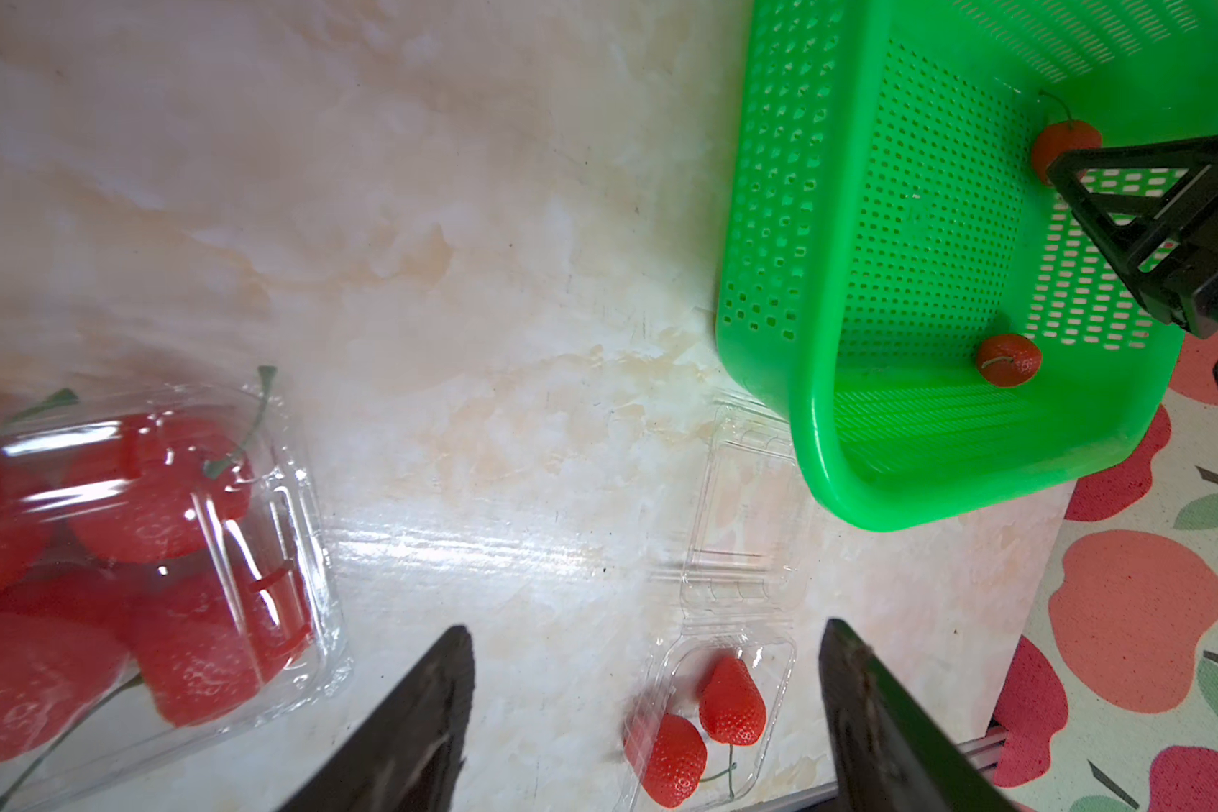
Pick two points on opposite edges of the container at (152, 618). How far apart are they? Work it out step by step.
Physical size ≈ 12.2 cm
Edge pixels: (115, 393), (155, 763)
Size in pixels = √((155 − 115)² + (763 − 393)²) = 372 px
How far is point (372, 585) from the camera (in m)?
0.19
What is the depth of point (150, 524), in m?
0.12
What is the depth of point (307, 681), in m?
0.18
